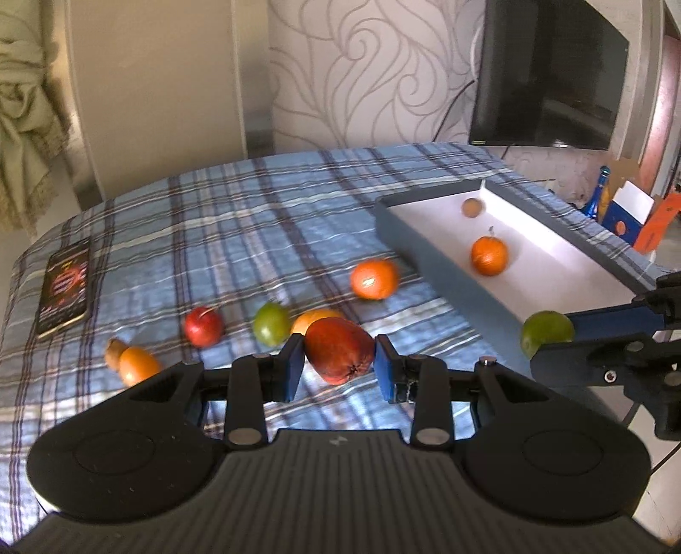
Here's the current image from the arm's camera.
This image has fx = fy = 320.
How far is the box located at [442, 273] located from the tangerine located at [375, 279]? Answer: 5.7 cm
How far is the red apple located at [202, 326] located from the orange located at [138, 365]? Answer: 5.7 cm
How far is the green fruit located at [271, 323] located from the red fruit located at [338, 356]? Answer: 10.2 cm
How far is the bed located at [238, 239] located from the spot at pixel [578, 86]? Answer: 108.5 cm
